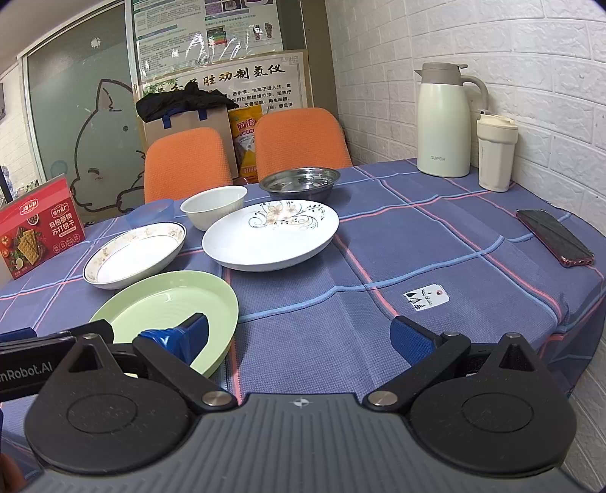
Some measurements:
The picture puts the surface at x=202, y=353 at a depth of 22.3cm.
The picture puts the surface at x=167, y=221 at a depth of 47.0cm.
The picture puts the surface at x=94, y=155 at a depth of 127.9cm.
